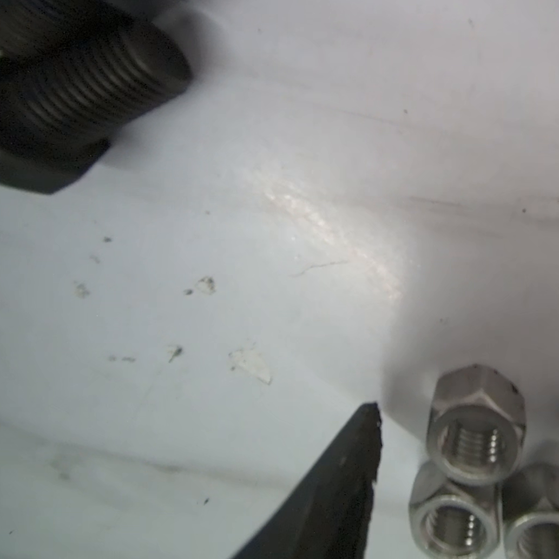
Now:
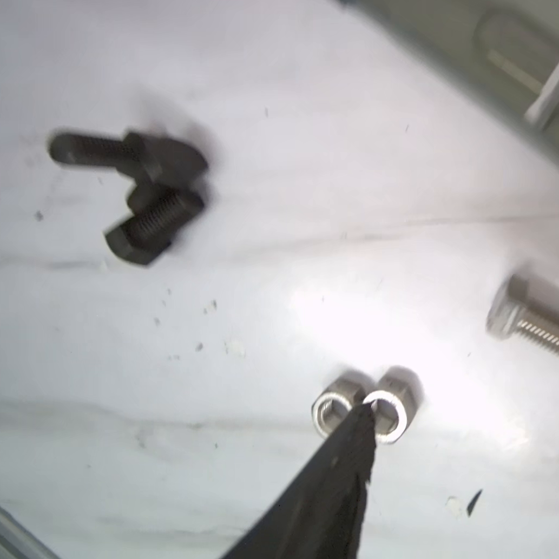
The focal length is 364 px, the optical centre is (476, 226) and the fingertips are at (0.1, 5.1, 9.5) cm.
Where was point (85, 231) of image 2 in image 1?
out of view
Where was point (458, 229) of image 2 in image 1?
out of view
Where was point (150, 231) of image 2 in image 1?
[49, 112]
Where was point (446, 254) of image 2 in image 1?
out of view
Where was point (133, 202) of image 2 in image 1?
out of view
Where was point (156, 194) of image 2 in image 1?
[64, 18]
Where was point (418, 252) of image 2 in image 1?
out of view
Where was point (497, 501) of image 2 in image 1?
out of view
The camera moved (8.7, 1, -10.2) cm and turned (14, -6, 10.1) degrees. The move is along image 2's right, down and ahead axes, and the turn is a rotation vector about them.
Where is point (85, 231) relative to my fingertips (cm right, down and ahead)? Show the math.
In image 1: out of view, so can't triangulate
Depth: about 21.1 cm
Right of the camera = (x - centre x) * depth / focal length = (85 - 476) * 21.1 / 364 = -22.7 cm
Down from the camera = (y - centre y) * depth / focal length = (231 - 226) * 21.1 / 364 = 0.3 cm
Offset = (right, down, depth) - fingertips = (-22.7, 0.3, 21.1) - (0.1, 5.1, 9.5) = (-22.8, -4.8, 11.6) cm
Between the fingers? no
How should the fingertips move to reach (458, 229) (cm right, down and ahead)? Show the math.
In image 1: out of view, so can't triangulate
Depth: about 17.6 cm
Right of the camera = (x - centre x) * depth / focal length = (458 - 476) * 17.6 / 364 = -0.9 cm
Down from the camera = (y - centre y) * depth / focal length = (229 - 226) * 17.6 / 364 = 0.1 cm
Offset = (right, down, depth) - fingertips = (-0.9, 0.1, 17.6) - (0.1, 5.1, 9.5) = (-1.0, -5.0, 8.1) cm
Between the fingers? no
